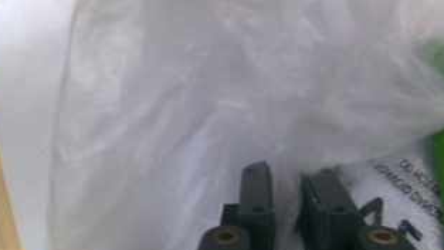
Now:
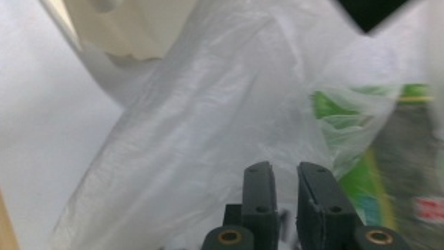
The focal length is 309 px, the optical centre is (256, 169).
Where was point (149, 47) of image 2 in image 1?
out of view
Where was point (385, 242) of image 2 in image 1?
on the gripper
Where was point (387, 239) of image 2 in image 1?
on the gripper
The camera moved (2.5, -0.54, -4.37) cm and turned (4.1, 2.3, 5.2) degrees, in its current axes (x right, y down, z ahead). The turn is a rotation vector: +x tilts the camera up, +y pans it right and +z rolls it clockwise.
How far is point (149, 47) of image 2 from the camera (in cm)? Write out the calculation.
Same point in image 1: out of view, so can't triangulate
Depth ≈ 21.9 cm
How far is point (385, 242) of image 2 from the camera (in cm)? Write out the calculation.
Same point in image 1: it moves with the camera, so can't triangulate
Depth ≈ 6.9 cm
